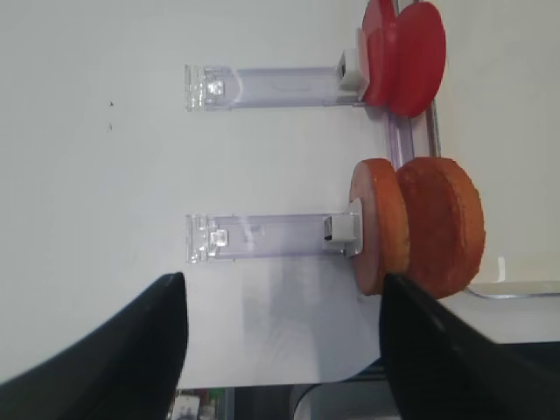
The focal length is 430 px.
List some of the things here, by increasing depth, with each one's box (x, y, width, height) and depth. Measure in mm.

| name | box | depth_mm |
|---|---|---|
| orange round sponge | [350, 158, 60, 137] | 248 |
| orange round sponge | [397, 158, 89, 140] | 264 |
| red round disc | [388, 3, 58, 114] | 302 |
| red round disc | [362, 0, 35, 107] | 311 |
| clear plastic slider | [186, 200, 177, 63] | 340 |
| clear plastic tray | [388, 0, 172, 298] | 376 |

